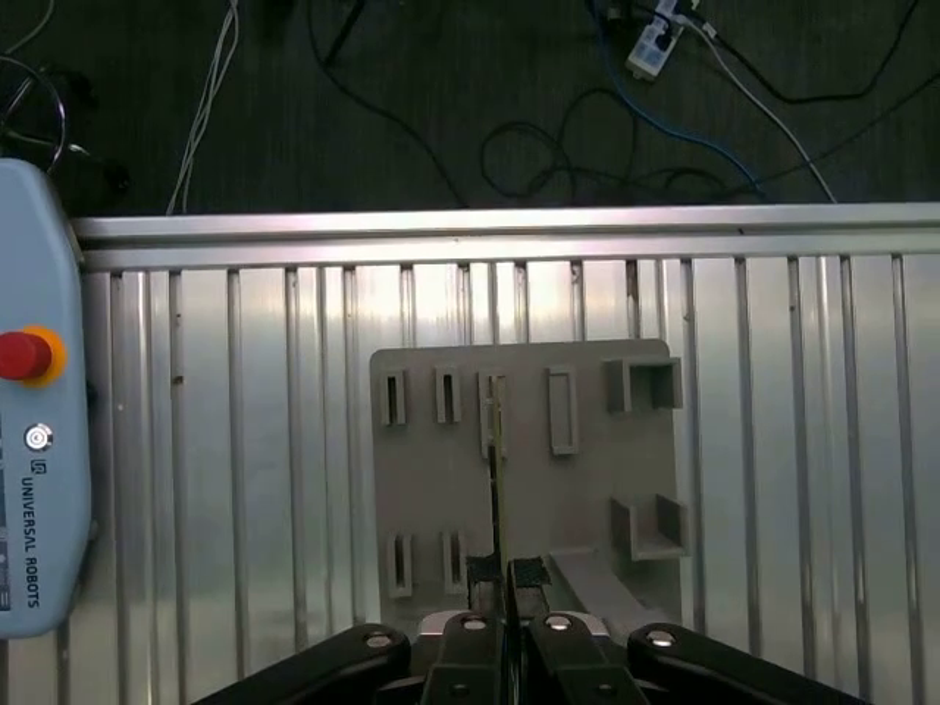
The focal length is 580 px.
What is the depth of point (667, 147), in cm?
126.8
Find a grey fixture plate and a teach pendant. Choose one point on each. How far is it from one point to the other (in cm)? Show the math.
Grey fixture plate: pixel (442, 486), depth ≈ 39.3 cm
Teach pendant: pixel (37, 486), depth ≈ 35.2 cm
Gap in the image plane ≈ 24.7 cm
Depth gap = 39.3 - 35.2 = 4.1 cm
Total distance = sqrt(gap in the image plane^2 + depth gap^2) = sqrt(24.7^2 + 4.1^2) = 25.0 cm
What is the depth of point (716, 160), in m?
1.272
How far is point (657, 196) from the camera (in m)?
1.263
